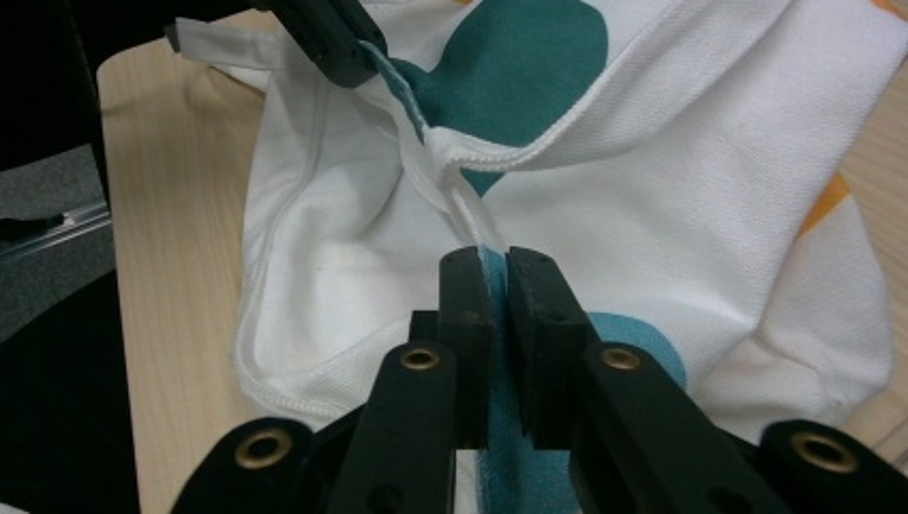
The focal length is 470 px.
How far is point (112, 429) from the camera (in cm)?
24.9
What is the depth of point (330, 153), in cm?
22.9
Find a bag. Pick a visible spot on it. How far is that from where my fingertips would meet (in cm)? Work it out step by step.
Where the fingertips would meet: pixel (489, 283), depth: about 11.2 cm
Bag: pixel (613, 133), depth: about 11.3 cm
Ahead = object depth - fingertip depth = 11.3 - 11.2 = 0.1 cm
Right of the fingertips: about 3.0 cm
Down from the fingertips: about -3.6 cm
Distance = sqrt(ahead^2 + right^2 + down^2) = sqrt(0.1^2 + 3.0^2 + (-3.6)^2) = 4.7 cm
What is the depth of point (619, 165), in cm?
13.2
